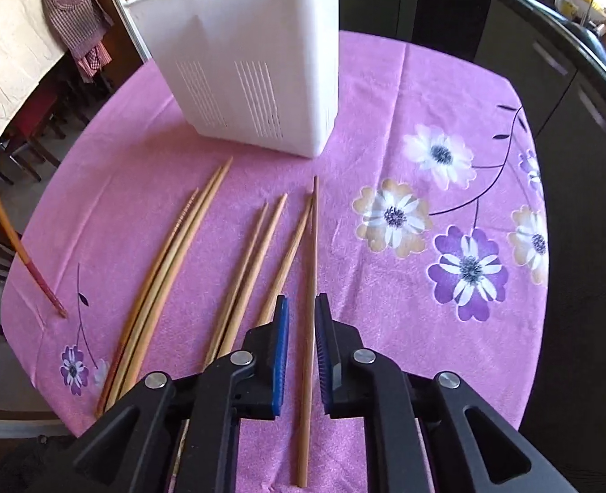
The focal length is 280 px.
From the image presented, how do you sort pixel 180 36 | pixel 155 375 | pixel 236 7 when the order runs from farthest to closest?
pixel 180 36 → pixel 236 7 → pixel 155 375

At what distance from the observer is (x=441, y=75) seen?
263 millimetres

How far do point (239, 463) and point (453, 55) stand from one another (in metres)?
1.272

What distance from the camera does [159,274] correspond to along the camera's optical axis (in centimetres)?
19.4

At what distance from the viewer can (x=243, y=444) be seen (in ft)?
0.486

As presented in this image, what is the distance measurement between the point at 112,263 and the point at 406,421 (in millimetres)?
249

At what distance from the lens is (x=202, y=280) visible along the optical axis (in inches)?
7.60

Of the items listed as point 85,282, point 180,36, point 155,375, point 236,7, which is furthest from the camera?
point 85,282

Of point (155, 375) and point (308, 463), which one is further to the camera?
point (308, 463)

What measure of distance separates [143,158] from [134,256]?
0.114 m

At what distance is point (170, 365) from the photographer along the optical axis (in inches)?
6.73

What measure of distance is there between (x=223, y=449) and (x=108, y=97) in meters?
2.420

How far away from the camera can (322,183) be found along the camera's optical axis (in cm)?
21.4

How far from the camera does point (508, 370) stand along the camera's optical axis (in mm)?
147

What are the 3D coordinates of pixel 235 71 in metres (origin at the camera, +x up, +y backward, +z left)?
(0.115, -0.151, 0.044)

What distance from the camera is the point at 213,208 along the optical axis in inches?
8.48

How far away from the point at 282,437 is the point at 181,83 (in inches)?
10.54

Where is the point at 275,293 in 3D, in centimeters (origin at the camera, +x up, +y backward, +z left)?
(-3.2, -18.3, 1.9)

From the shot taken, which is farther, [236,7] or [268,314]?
[268,314]

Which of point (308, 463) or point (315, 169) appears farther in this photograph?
point (315, 169)

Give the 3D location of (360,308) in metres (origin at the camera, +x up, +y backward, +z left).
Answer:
(-0.041, -0.176, -0.038)

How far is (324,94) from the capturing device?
16.8cm

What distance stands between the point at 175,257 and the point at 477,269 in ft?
0.764
